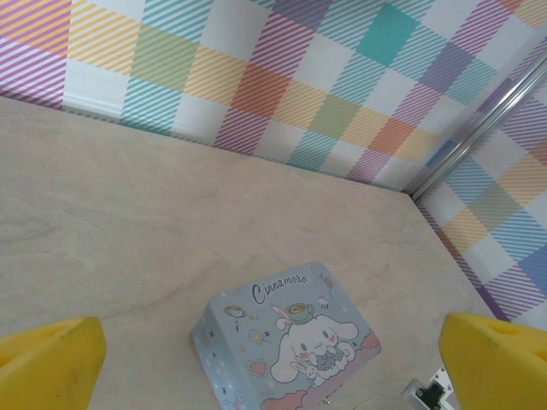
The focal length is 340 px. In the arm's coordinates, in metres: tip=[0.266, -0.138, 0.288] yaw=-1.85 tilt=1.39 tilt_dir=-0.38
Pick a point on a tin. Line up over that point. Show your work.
Tin: at (286, 337)
Going straight down, the gripper lands: below the image
Gap right in the image ≈ 0.117 m
Gap up in the image ≈ 0.129 m
Image right, in the arm's axes = (cos(yaw), sin(yaw)) = (cos(-1.85), sin(-1.85)) = (-0.276, -0.961)
Image up, in the arm's axes = (-sin(yaw), cos(yaw)) = (0.961, -0.276)
Move = gap right × image right + gap up × image up = 0.117 × (-0.276, -0.961) + 0.129 × (0.961, -0.276) = (0.092, -0.148) m
Target = tip + move = (0.266, -0.138) + (0.092, -0.148) = (0.358, -0.286) m
Length of the move = √(0.092² + (-0.148)²) = 0.174 m
Lined up already (within 0.02 m)? 0.174 ≥ 0.02, so no
